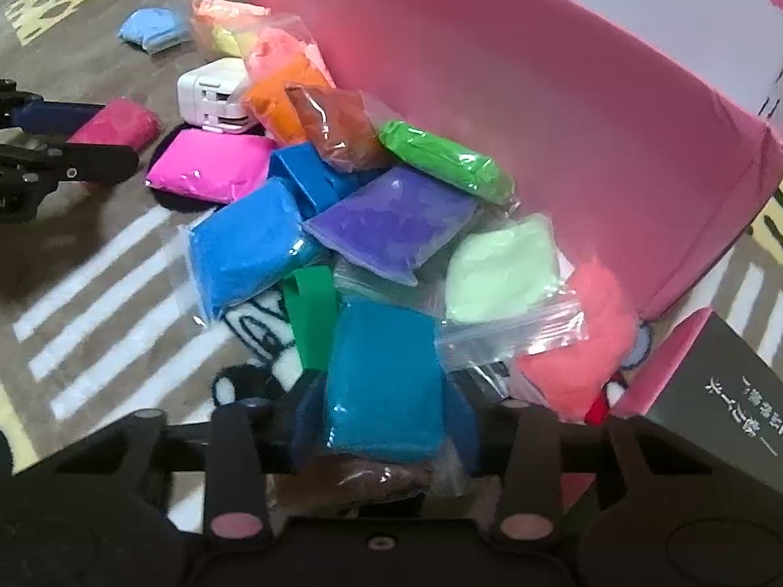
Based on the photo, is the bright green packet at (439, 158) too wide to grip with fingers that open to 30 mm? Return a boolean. false
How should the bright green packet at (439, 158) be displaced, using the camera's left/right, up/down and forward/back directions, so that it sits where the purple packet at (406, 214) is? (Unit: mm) 12 to the left, 21 down and 1 back
